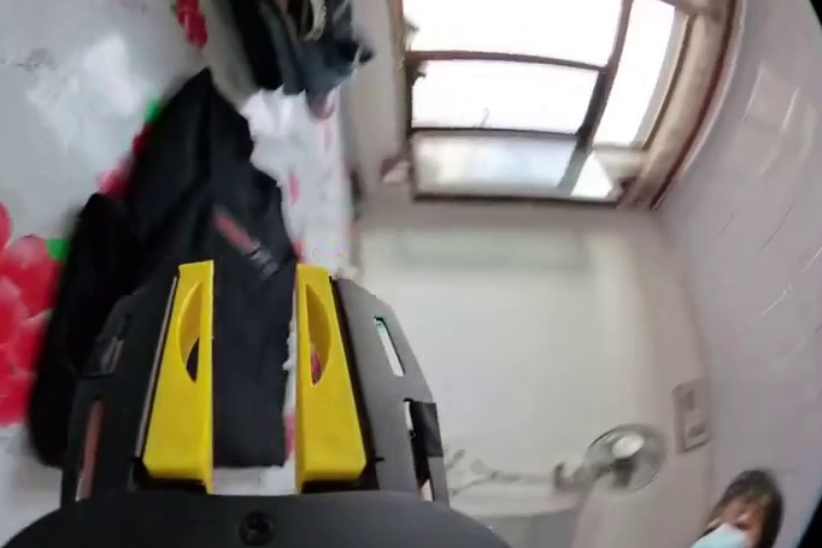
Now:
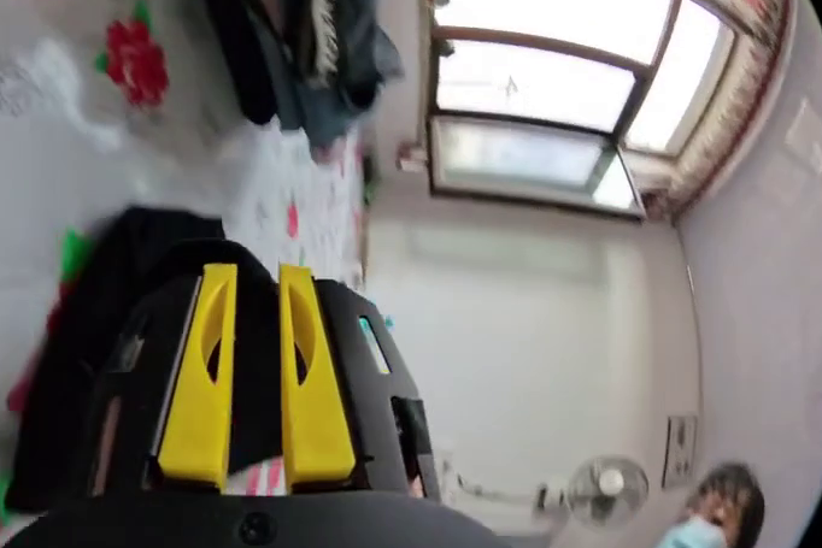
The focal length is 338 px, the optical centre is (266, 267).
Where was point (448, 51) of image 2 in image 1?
[421, 73]
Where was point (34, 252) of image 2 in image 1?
[138, 99]
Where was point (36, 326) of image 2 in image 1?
[132, 147]
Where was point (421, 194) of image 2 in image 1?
[405, 201]
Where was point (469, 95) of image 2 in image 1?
[443, 112]
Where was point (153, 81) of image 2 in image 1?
[202, 37]
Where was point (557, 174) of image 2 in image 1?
[532, 176]
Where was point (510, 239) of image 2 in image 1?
[494, 237]
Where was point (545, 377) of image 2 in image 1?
[544, 362]
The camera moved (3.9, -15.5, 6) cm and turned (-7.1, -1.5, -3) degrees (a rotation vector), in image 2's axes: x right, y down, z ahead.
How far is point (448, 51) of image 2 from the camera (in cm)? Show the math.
Same point in image 1: (421, 73)
Lens distortion: too large to triangulate
Estimated depth ≈ 134.0 cm
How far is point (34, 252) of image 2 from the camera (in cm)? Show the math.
Same point in image 1: (138, 99)
Lens distortion: too large to triangulate
Estimated depth ≈ 15.8 cm
